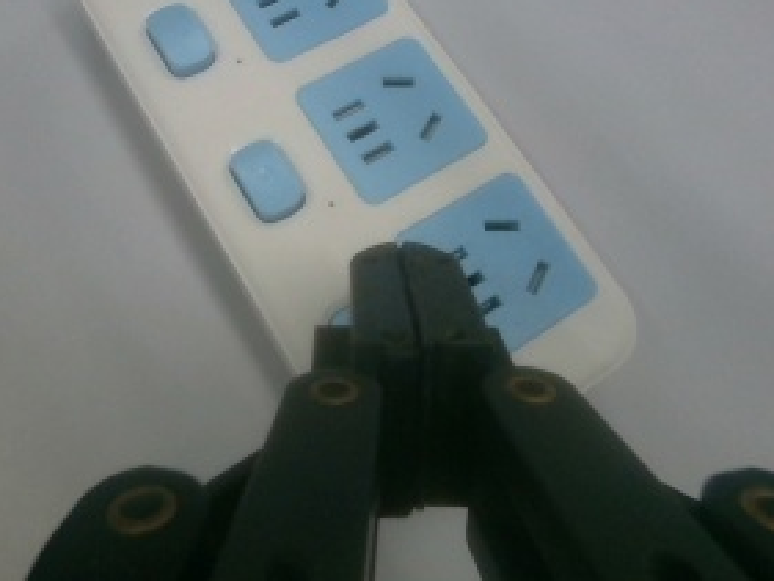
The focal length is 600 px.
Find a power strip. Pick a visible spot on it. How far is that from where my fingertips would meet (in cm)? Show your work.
Where the fingertips would meet: at (393, 288), depth ≈ 11.2 cm
Power strip: at (340, 150), depth ≈ 13.7 cm
Ahead = object depth - fingertip depth = 13.7 - 11.2 = 2.5 cm
Right of the fingertips ≈ -1.0 cm
Down from the fingertips ≈ -3.0 cm
Total distance = sqrt(ahead^2 + right^2 + down^2) = sqrt(2.5^2 + (-1.0)^2 + (-3.0)^2) = 4.0 cm
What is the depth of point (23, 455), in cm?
14.2
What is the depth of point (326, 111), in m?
0.139
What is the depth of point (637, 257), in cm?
16.6
